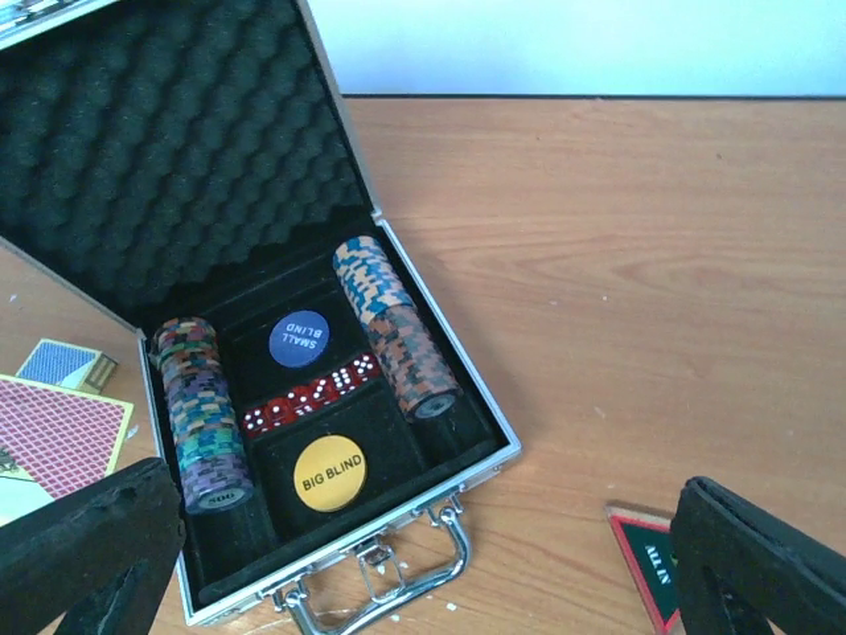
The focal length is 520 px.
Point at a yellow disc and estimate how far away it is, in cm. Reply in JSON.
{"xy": [328, 471], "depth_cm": 32.4}
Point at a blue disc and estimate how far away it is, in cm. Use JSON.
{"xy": [298, 336], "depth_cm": 38.4}
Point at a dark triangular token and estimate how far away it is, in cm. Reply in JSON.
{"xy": [645, 562], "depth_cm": 27.2}
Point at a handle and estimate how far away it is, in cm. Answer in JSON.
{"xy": [428, 581], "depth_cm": 28.1}
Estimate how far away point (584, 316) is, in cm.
35.9
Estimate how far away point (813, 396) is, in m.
0.303
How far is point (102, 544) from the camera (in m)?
0.074
